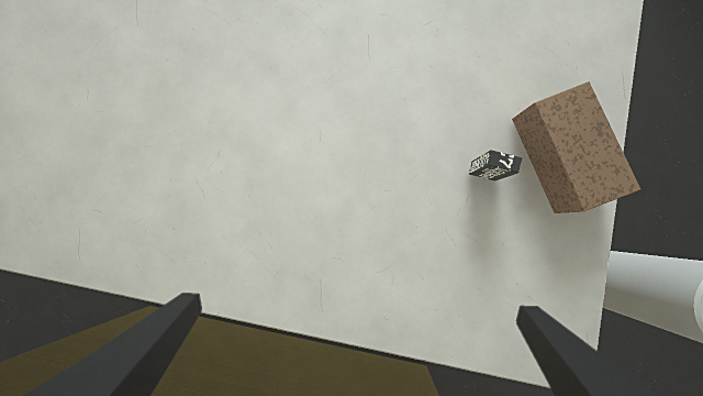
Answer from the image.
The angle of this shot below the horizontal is 85 deg.
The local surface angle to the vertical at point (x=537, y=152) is 0 deg.
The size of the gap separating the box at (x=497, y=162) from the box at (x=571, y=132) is 0.037 m.
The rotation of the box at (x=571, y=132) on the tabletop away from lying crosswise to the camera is 69 deg.
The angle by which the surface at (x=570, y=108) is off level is 0 deg.
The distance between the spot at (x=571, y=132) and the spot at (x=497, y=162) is 0.082 m.
